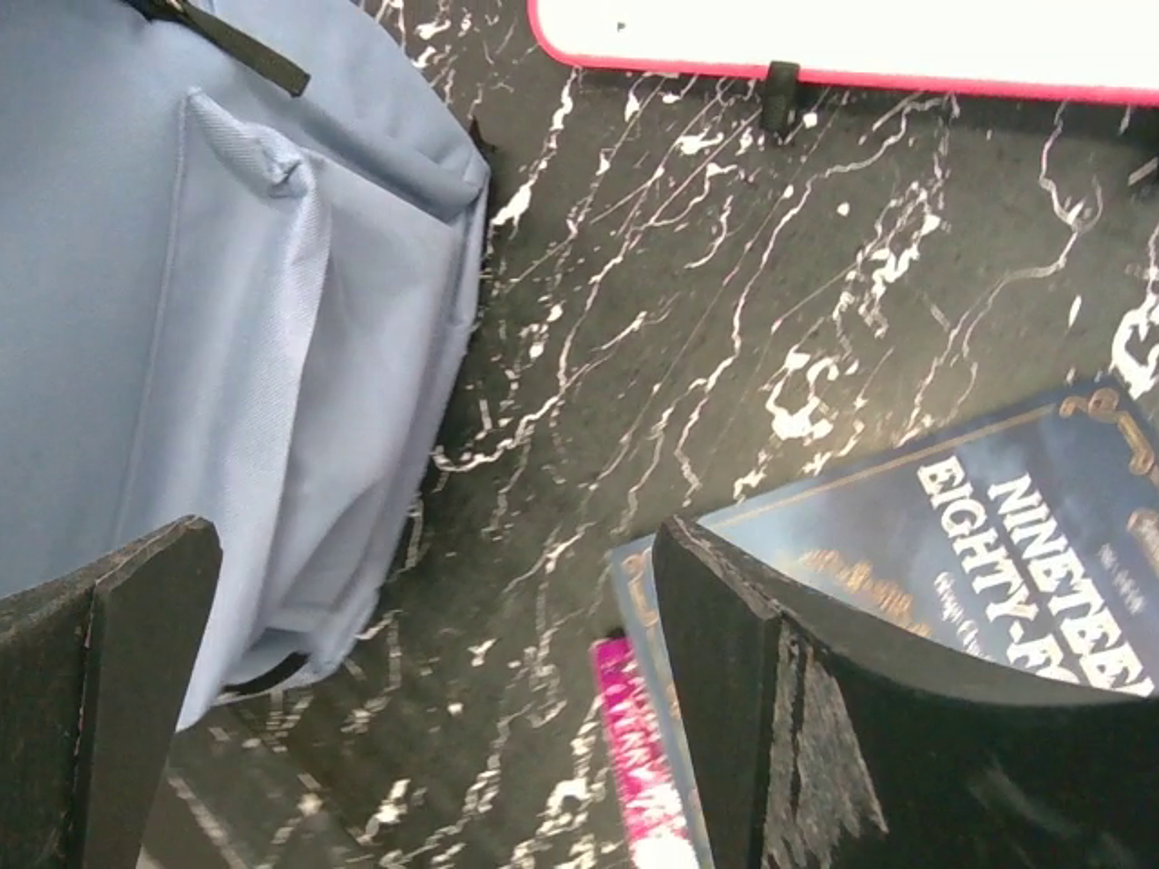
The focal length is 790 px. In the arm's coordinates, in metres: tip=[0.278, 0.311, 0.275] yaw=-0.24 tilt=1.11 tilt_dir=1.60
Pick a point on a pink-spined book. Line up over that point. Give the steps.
Pink-spined book: at (634, 743)
Spot straight below the gripper: (702, 558)
Error right in the picture ≈ -0.029 m
Error up in the picture ≈ -0.082 m
Picture right, in the arm's axes = (cos(yaw), sin(yaw)) = (cos(-0.24), sin(-0.24)) = (0.971, -0.238)
Picture up, in the arm's axes = (-sin(yaw), cos(yaw)) = (0.238, 0.971)
Move = error right · picture right + error up · picture up = -0.029 · (0.971, -0.238) + (-0.082) · (0.238, 0.971) = (-0.048, -0.073) m
New position = tip + move = (0.278, 0.311) + (-0.048, -0.073) = (0.230, 0.238) m
Length of the move = √((-0.048)² + (-0.073)²) = 0.087 m
Lined up before moving (within 0.02 m)? 0.087 ≥ 0.02, so no
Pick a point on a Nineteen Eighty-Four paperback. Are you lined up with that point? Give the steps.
Nineteen Eighty-Four paperback: at (971, 525)
Spot straight below the gripper: (702, 558)
Error right in the picture ≈ 0.109 m
Error up in the picture ≈ 0.009 m
Picture right, in the arm's axes = (cos(yaw), sin(yaw)) = (cos(-0.24), sin(-0.24)) = (0.971, -0.238)
Picture up, in the arm's axes = (-sin(yaw), cos(yaw)) = (0.238, 0.971)
Move = error right · picture right + error up · picture up = 0.109 · (0.971, -0.238) + 0.009 · (0.238, 0.971) = (0.108, -0.017) m
New position = tip + move = (0.278, 0.311) + (0.108, -0.017) = (0.386, 0.294) m
Length of the move = √(0.108² + (-0.017)²) = 0.109 m
Lined up (within 0.02 m)? 0.109 ≥ 0.02, so no
